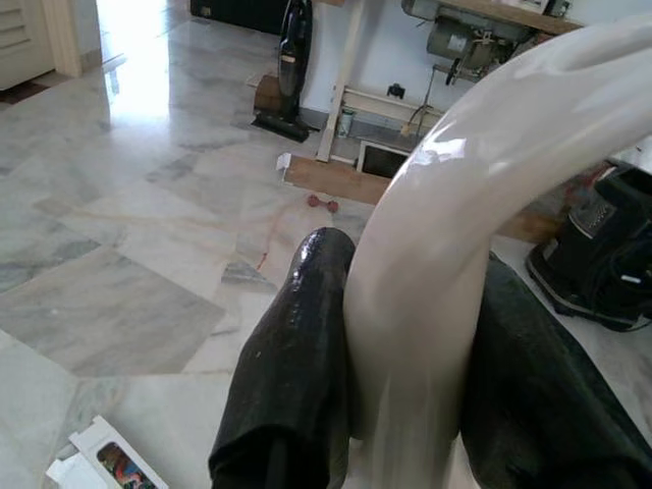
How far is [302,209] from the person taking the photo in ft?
4.459

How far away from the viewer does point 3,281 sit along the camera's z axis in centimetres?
89.7

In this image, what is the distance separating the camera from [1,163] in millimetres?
1213

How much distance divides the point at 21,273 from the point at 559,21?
159.2 centimetres

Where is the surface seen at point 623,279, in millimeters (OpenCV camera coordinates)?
(818, 116, 1124)

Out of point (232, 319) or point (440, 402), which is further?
point (232, 319)

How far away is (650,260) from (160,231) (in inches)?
51.71

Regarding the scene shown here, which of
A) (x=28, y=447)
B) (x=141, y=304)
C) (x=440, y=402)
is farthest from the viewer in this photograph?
(x=141, y=304)

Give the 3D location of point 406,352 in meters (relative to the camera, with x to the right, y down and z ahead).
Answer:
(0.012, 0.017, 0.061)

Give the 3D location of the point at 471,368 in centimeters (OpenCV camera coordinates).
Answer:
(2.3, 2.1, 6.5)

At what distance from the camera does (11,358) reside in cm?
78.1

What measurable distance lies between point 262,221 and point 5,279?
64.0 centimetres

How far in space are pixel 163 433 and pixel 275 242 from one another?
592 millimetres

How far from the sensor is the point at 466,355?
63 millimetres

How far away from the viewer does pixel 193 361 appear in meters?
0.849

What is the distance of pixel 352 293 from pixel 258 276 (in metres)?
1.031

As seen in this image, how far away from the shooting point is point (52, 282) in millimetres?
920

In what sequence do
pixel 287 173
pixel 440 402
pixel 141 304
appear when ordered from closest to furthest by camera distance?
1. pixel 440 402
2. pixel 141 304
3. pixel 287 173

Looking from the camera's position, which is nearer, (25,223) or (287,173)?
(25,223)

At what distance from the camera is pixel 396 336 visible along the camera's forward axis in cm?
6.0

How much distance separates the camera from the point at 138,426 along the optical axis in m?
0.729

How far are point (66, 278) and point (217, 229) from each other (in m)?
0.393
